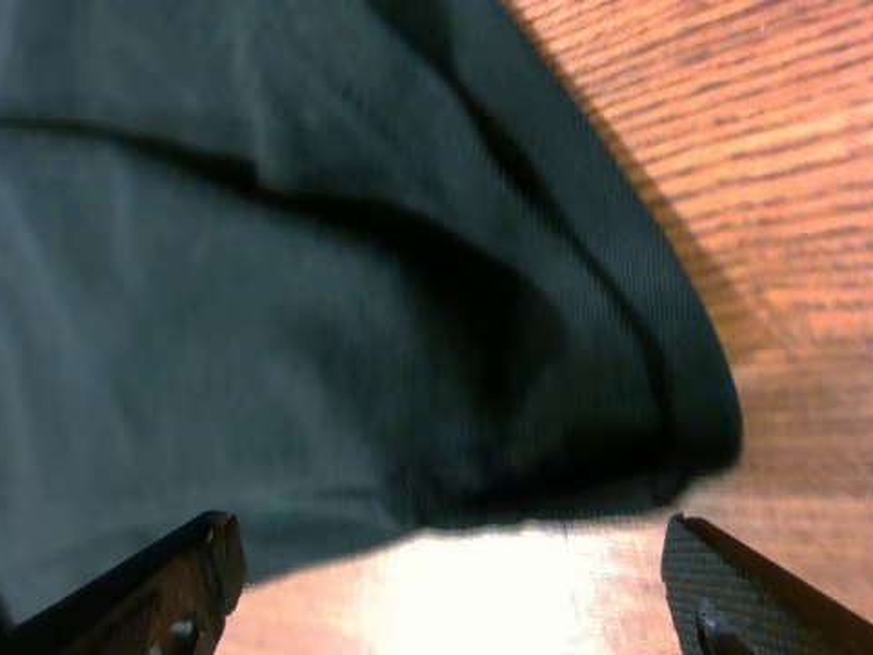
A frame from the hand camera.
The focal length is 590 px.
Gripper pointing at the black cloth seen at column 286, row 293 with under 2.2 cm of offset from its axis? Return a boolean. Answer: false
